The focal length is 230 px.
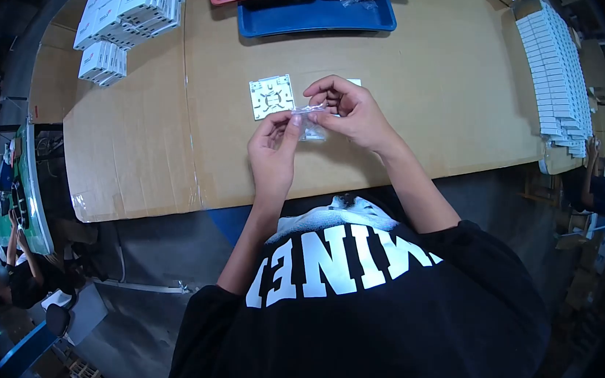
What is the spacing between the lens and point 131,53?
16.00 inches

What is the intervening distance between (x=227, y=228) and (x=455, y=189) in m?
1.622

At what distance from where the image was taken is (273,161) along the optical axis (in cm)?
31.3

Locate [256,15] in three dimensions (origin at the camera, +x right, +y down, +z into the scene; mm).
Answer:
(-102, -402, 400)

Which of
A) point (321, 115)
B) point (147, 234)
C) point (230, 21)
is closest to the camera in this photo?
point (321, 115)

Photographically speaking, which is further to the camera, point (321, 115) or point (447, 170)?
point (447, 170)

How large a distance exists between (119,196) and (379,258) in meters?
0.655

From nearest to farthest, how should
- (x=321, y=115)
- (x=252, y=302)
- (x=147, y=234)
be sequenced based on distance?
(x=252, y=302) → (x=321, y=115) → (x=147, y=234)

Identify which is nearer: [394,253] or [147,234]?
[394,253]

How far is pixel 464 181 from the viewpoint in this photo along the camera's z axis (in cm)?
137.8

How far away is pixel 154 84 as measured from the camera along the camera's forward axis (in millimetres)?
437

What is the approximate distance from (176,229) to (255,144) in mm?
1233

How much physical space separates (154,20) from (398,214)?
2.371 ft

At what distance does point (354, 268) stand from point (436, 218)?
19.7 centimetres

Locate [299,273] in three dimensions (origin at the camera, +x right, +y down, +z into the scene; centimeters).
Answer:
(-0.3, 9.6, 24.4)

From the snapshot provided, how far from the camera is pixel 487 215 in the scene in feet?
3.753

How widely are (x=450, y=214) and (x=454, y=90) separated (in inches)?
13.89

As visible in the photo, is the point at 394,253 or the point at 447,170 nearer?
the point at 394,253

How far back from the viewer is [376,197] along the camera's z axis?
493 millimetres

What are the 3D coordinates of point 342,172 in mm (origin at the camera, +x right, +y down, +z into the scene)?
(84, -34, 474)

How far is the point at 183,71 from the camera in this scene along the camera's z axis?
43.5 cm

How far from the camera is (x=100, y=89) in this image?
1.386 feet

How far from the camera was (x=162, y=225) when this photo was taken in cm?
126.0
